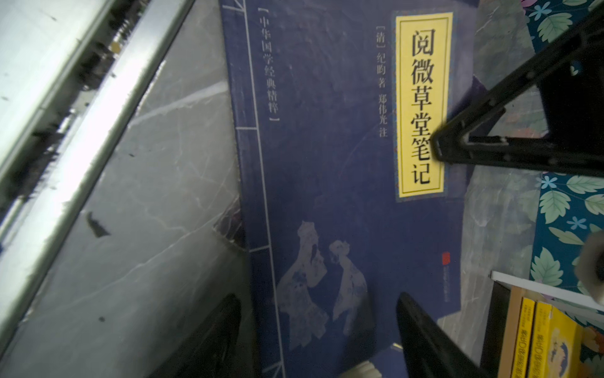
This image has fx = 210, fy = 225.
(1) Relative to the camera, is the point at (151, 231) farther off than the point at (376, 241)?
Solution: No
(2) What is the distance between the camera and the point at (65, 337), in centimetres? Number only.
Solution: 8
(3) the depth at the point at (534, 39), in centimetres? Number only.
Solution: 48
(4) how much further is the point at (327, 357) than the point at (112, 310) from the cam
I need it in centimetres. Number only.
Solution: 2
